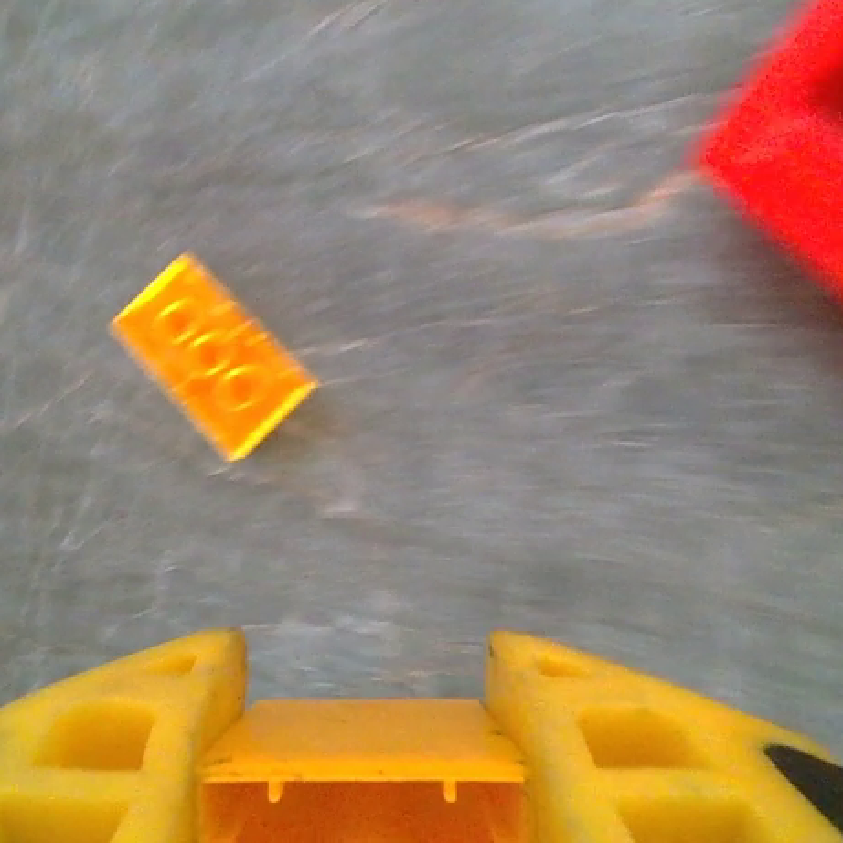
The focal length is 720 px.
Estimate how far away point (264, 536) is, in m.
0.224
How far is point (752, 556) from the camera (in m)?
0.195
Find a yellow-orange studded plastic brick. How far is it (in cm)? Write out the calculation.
Location: (192, 339)
Opposite edges: (172, 396), (252, 316)
Span in the image = √((252 - 172)² + (396 - 316)²) = 113 px
Actual span ≈ 3.5 cm
Depth = focal length · actual span / span in the image = 720 · 3.5 / 113 = 22.3 cm
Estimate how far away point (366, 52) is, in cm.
26.5
